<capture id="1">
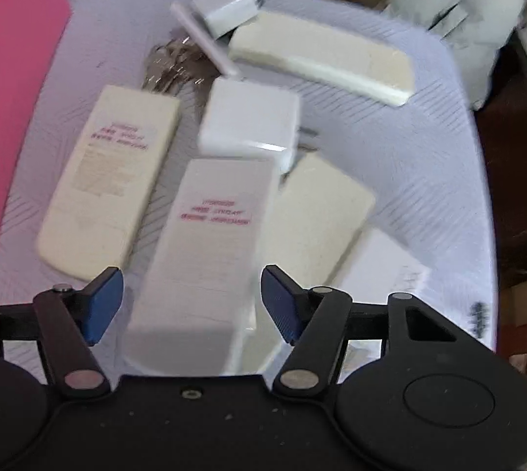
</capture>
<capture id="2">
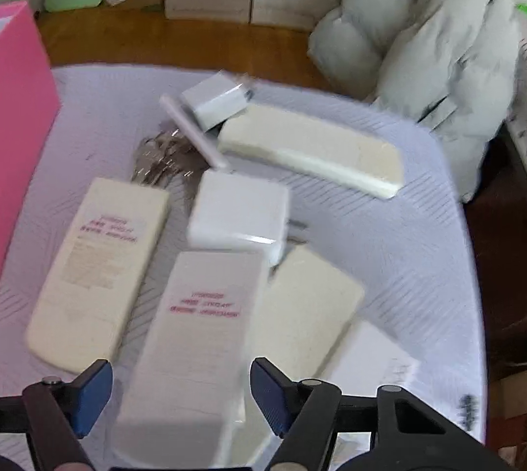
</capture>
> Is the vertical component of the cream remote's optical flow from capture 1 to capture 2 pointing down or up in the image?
Down
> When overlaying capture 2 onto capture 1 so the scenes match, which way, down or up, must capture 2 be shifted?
Up
